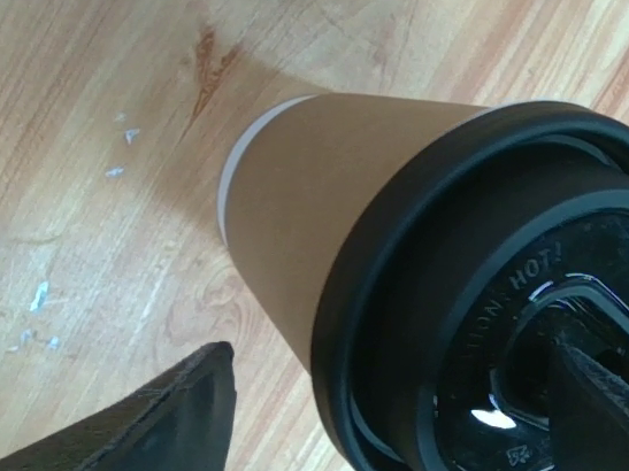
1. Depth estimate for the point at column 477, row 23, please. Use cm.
23.9
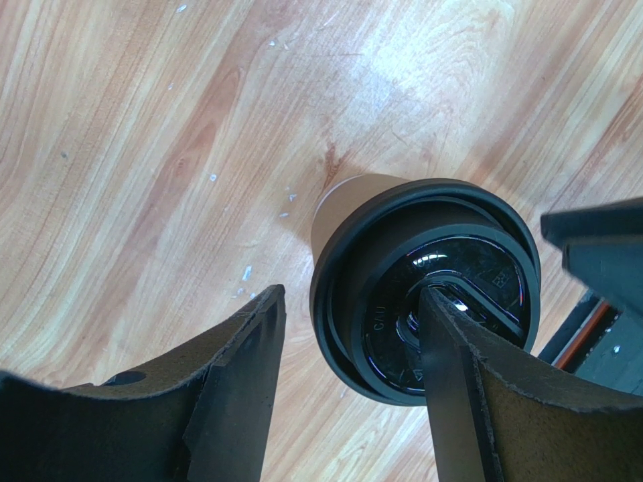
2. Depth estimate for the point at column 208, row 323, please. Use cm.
24.4
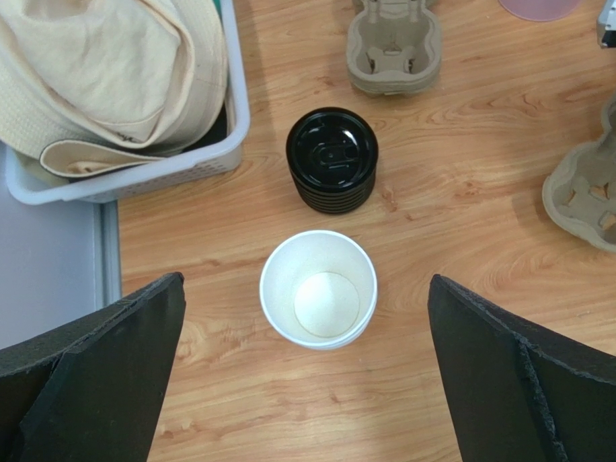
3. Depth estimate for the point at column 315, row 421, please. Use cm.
43.1
